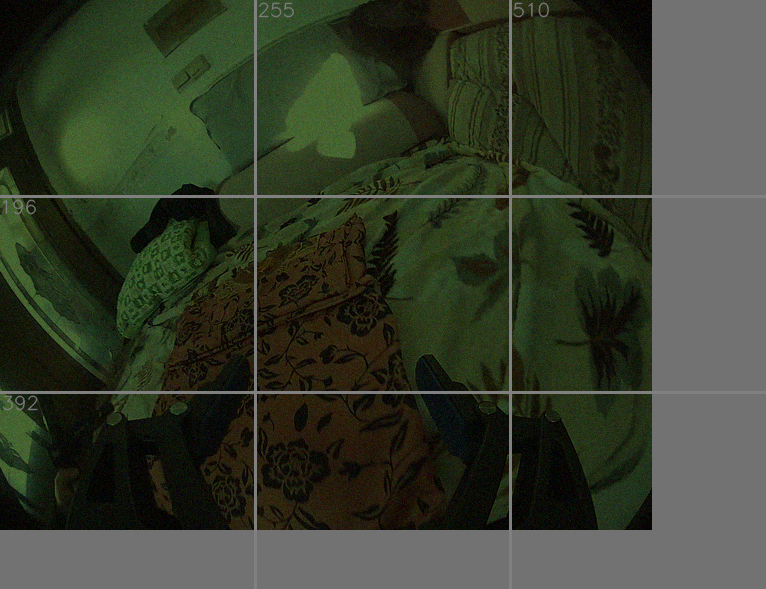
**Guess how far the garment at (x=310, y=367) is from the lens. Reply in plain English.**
From the lens, the garment at (x=310, y=367) is about 29 centimetres away.

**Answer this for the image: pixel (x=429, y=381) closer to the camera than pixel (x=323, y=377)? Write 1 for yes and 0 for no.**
1

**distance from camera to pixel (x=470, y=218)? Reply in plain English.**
Pixel (x=470, y=218) sits 34 centimetres from the camera.

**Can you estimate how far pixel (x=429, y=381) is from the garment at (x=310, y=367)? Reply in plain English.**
Pixel (x=429, y=381) lies at a distance from the garment at (x=310, y=367) of about 21 centimetres.

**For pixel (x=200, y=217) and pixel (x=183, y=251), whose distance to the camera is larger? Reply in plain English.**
Of the pair pixel (x=200, y=217) and pixel (x=183, y=251), the one farther out is pixel (x=200, y=217).

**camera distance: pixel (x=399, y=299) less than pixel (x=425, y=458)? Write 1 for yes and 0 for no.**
0

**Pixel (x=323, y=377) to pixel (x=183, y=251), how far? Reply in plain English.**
Measured point to point, pixel (x=323, y=377) and pixel (x=183, y=251) are 60 centimetres apart.

